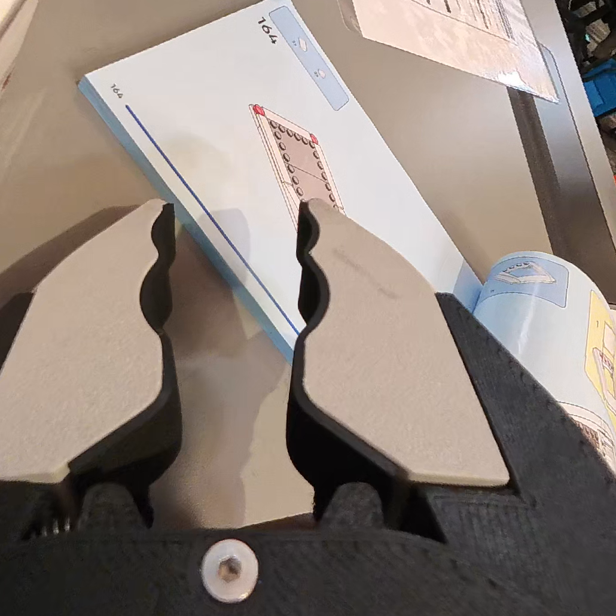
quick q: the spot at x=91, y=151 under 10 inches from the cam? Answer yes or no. yes
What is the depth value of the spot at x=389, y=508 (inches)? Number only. 3
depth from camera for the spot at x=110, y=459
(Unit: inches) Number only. 3
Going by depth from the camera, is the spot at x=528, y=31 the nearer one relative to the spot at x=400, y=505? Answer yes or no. no
